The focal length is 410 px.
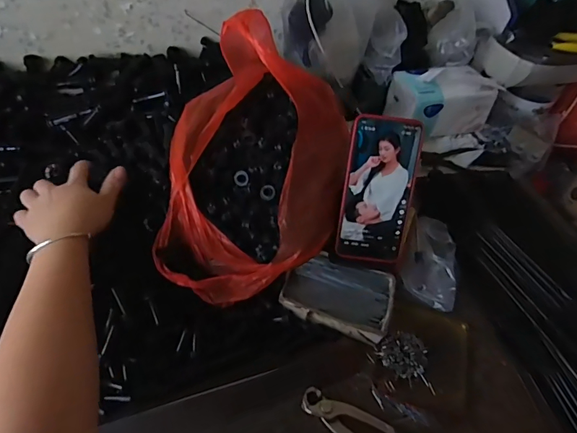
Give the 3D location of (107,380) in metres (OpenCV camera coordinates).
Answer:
(-0.188, 0.169, 0.423)

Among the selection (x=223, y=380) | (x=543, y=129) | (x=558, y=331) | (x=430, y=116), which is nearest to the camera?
(x=223, y=380)

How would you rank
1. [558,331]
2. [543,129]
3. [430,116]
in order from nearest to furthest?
[558,331]
[430,116]
[543,129]

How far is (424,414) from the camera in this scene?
0.452m

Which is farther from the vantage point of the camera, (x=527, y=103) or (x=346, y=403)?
(x=527, y=103)

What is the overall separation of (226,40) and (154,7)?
228 millimetres

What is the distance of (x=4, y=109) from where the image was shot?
58.5 cm

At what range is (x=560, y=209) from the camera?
2.377 ft

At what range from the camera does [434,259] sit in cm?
53.8

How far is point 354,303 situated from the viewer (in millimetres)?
500

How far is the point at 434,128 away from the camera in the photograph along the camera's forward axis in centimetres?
69.1

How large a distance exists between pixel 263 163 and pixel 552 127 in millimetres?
541

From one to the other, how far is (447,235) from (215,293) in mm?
319

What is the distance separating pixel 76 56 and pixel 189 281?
0.434m

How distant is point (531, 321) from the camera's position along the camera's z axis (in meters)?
0.492

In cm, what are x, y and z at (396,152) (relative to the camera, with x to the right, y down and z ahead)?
(11.9, -7.2, 46.2)

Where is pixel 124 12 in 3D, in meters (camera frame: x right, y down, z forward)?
(-0.248, -0.308, 0.611)

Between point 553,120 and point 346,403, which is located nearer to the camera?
point 346,403

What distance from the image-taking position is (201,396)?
0.427 meters

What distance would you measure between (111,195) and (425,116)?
475mm

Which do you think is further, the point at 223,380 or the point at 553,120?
the point at 553,120

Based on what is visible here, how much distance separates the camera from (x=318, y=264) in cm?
52.3

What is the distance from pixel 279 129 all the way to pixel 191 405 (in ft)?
1.064
